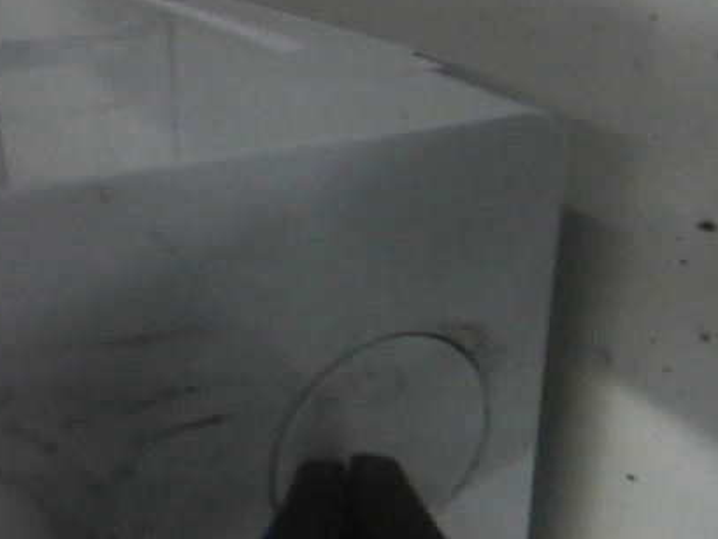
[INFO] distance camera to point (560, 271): 16cm
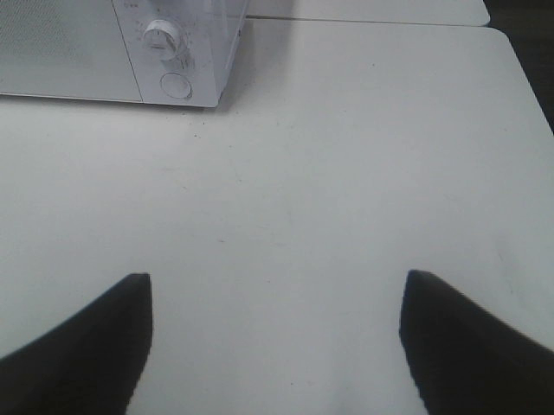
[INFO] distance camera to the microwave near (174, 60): 48cm
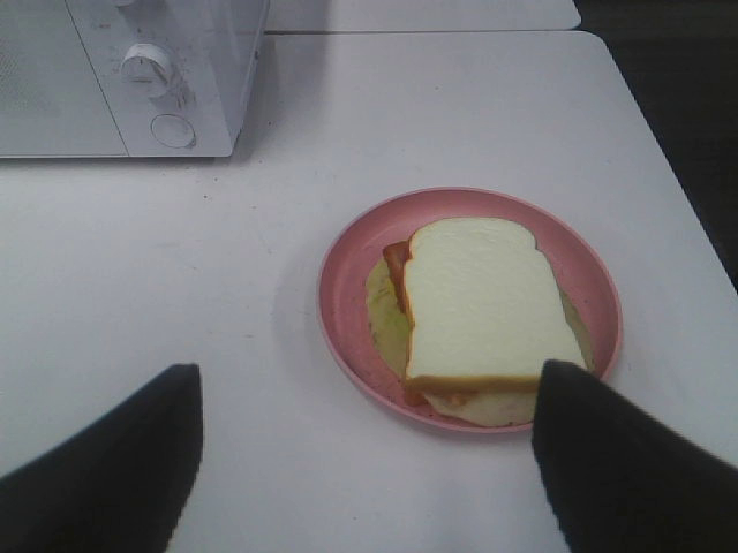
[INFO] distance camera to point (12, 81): 46cm
